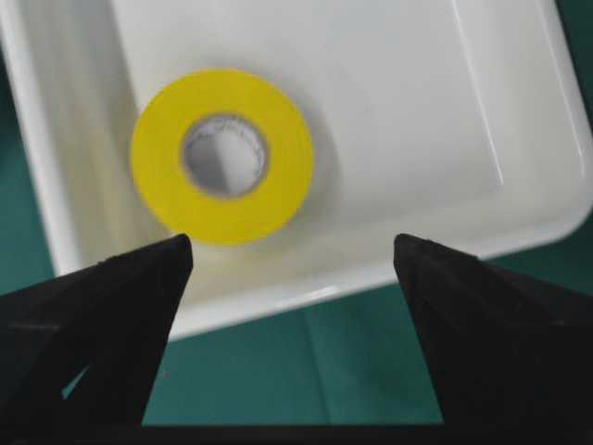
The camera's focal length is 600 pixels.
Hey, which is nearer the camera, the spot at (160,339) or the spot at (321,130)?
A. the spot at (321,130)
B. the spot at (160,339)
B
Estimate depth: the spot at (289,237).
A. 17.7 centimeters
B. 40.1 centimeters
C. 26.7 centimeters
C
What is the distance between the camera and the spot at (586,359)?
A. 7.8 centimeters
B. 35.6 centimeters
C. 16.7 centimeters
A
